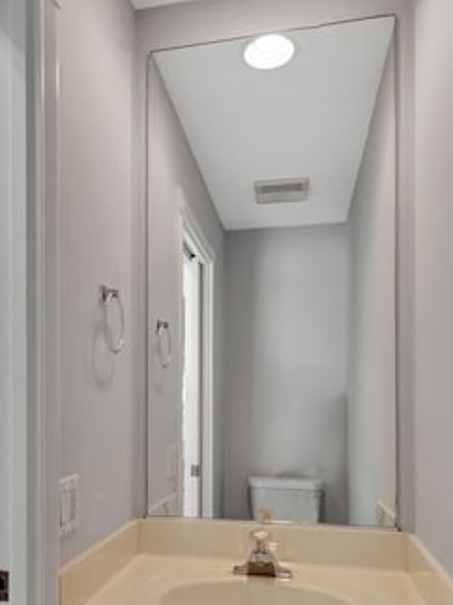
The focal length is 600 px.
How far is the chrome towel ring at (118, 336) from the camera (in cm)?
150.2
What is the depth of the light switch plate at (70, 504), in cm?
123.8
